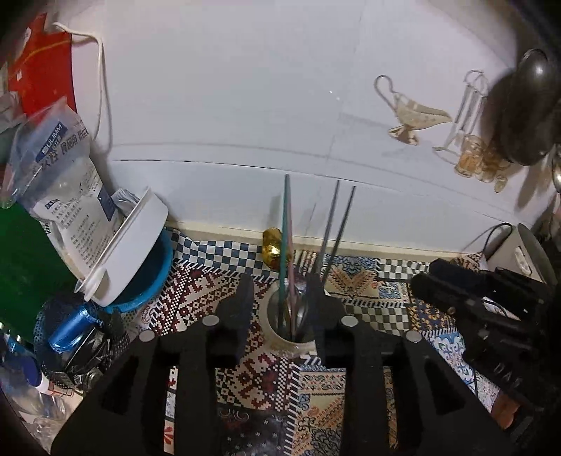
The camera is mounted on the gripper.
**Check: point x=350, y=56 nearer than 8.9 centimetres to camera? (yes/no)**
No

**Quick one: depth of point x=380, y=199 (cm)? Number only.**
31.8

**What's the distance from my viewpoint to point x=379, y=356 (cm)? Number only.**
5.9

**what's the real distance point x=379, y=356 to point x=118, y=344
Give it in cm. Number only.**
32.4

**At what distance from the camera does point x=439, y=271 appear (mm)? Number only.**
131

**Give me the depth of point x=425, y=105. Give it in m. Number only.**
0.201

